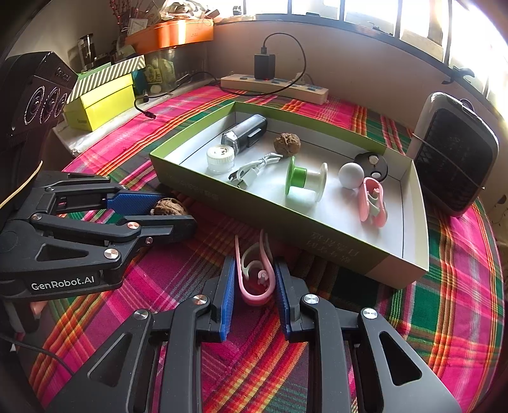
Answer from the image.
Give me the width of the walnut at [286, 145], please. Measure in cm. 2.8 cm
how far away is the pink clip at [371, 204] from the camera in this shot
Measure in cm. 14.6 cm
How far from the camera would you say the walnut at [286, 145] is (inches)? 7.4 in
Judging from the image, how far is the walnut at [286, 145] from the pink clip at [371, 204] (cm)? 10.0 cm
